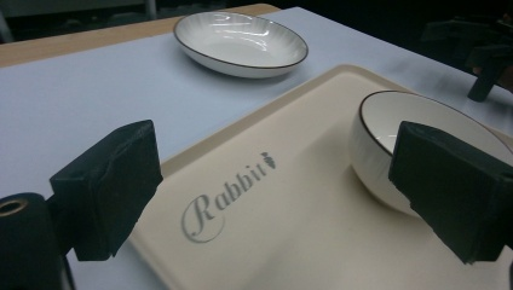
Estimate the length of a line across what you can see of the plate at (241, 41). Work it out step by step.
Physical span ~ 17.1 cm
Edge pixels: (174, 35), (306, 56)
Span in the image = sqrt((306 - 174)**2 + (56 - 35)**2) = 134 px
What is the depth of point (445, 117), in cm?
22.6
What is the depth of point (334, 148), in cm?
26.3
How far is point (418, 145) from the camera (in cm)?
8.0
